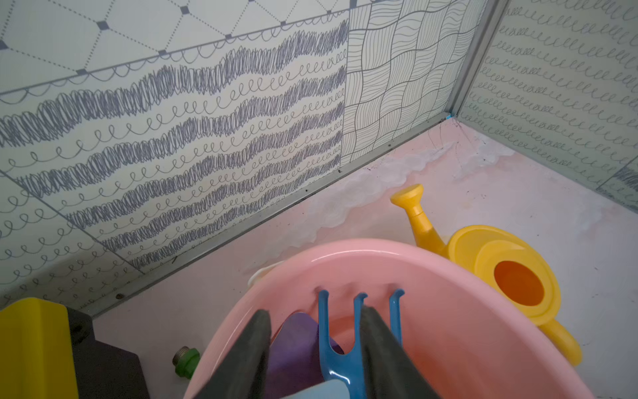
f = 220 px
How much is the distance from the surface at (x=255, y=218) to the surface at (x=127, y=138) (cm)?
22.8 cm

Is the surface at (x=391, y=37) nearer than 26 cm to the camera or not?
no

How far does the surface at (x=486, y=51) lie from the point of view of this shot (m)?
0.529 m, roughly.

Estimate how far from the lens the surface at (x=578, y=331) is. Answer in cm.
About 28.6 cm from the camera.

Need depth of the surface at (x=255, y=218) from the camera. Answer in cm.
Maybe 42.9 cm.

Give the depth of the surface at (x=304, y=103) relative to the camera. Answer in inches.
That's 13.9 in.

